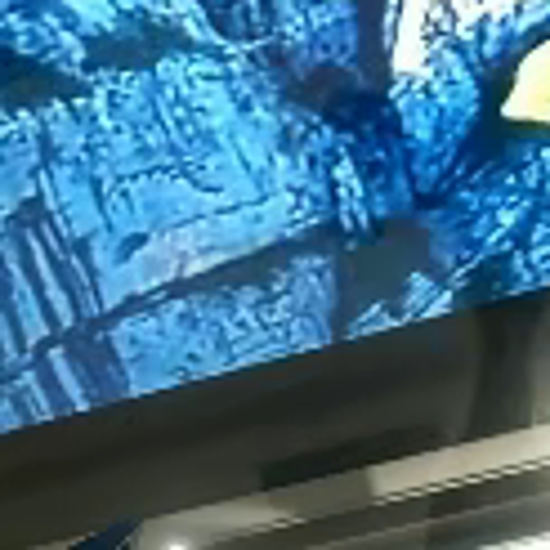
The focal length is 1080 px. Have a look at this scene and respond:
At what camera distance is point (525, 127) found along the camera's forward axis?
0.26 m

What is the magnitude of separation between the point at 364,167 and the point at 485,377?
67 mm

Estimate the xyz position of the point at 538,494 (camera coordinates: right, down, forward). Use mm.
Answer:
(74, 61, 293)

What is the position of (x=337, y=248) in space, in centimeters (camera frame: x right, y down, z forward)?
(1.6, -0.7, 27.4)

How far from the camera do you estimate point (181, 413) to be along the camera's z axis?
306 mm

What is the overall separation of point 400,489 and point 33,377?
0.355 ft

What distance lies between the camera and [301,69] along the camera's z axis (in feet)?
0.85

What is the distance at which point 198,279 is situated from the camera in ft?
0.93

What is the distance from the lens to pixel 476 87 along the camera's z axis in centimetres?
25.4

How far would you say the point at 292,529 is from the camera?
12.33 inches

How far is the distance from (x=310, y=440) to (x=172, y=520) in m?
0.05

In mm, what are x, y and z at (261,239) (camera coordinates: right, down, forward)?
(-3, -9, 277)

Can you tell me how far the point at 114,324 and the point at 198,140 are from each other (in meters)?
0.06

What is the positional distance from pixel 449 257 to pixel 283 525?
0.325 feet

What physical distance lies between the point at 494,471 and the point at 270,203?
0.10 m

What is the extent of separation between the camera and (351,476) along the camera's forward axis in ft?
0.99

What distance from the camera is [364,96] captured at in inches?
10.22

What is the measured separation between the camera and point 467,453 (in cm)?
29.4
